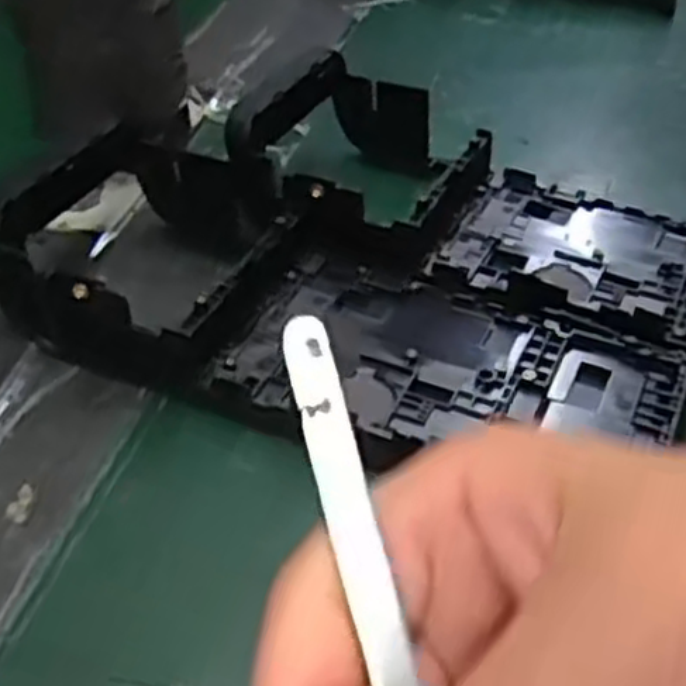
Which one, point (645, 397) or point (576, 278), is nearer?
point (645, 397)

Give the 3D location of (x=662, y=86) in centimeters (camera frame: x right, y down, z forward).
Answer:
(15.6, -12.4, 46.6)

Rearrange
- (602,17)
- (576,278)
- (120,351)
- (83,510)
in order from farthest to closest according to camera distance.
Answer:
(602,17), (576,278), (120,351), (83,510)

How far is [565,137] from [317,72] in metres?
0.119

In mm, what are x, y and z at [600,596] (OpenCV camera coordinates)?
(37, 36, 148)

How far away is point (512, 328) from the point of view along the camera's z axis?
0.324m

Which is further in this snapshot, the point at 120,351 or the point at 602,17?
the point at 602,17

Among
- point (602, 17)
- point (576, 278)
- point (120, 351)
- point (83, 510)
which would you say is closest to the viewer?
point (83, 510)

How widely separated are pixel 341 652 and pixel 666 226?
253 mm

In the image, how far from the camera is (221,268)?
0.364 m

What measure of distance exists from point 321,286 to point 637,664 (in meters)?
0.211

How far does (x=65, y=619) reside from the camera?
0.255 metres

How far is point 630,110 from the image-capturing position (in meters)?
0.448

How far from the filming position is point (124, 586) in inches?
10.28

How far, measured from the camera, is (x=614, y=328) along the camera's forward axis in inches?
12.42

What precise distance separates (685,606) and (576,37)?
1.382 ft

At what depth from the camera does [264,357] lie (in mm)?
316

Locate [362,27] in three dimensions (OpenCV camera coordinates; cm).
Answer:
(1.1, -17.2, 52.7)

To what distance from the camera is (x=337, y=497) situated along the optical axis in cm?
17.9

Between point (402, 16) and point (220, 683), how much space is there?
0.394 m

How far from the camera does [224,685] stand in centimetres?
24.3

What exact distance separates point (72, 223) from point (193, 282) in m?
0.057
